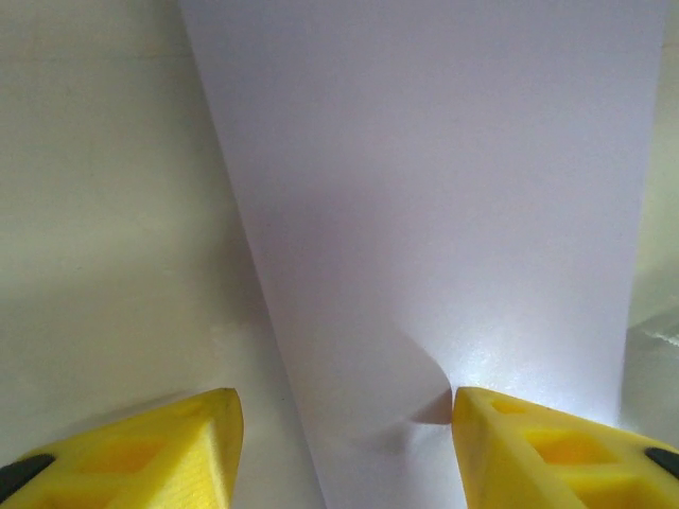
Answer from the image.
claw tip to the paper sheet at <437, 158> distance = 6cm
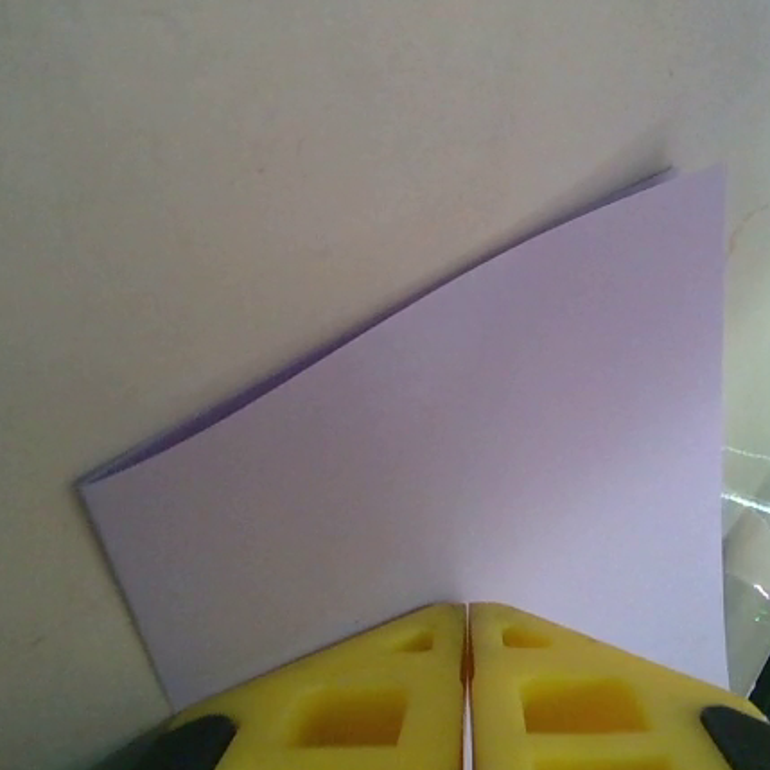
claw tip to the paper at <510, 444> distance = 3cm
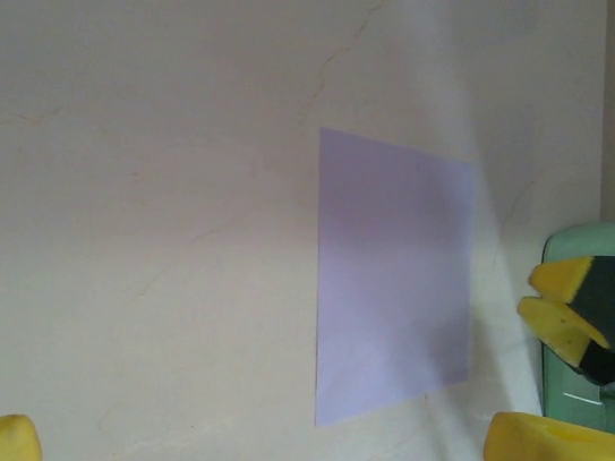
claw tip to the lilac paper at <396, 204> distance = 28cm
